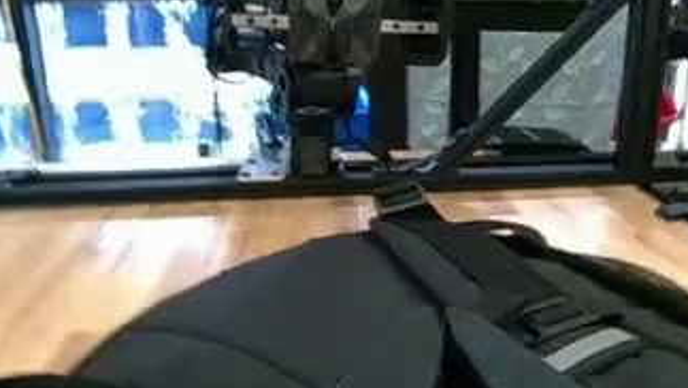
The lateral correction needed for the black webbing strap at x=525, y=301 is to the right.
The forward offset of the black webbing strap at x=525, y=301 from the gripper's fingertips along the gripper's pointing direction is 203 mm.
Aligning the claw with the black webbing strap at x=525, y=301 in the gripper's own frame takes 60 mm to the right and 95 mm down.
